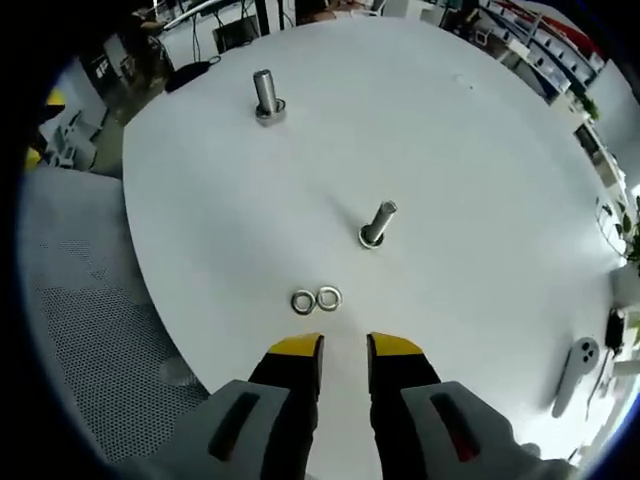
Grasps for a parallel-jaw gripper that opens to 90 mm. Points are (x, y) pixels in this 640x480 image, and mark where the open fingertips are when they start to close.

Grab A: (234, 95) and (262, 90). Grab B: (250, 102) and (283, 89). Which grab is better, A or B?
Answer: B

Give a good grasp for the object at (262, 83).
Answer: [[251, 101], [282, 90]]

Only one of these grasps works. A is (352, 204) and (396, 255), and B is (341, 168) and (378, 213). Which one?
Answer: A

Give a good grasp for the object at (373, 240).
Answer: [[371, 204], [382, 250]]

